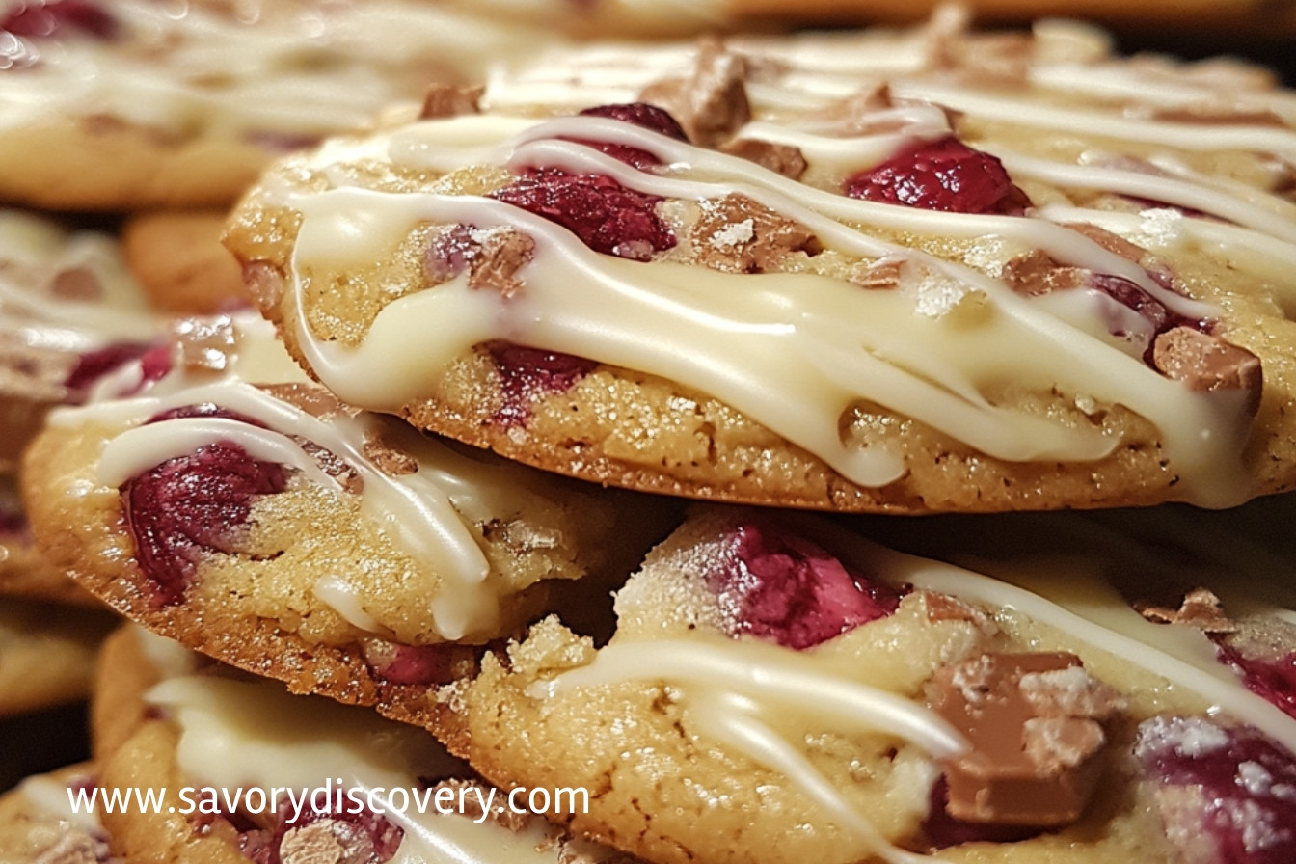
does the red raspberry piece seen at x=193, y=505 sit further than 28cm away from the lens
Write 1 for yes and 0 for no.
0
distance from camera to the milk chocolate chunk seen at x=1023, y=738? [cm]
Around 11cm
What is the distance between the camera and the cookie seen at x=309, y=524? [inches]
Around 5in
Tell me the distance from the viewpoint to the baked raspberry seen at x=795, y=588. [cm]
Around 12cm
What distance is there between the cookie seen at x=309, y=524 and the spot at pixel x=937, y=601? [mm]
Around 46mm
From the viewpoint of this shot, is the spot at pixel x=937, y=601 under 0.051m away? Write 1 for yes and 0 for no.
0
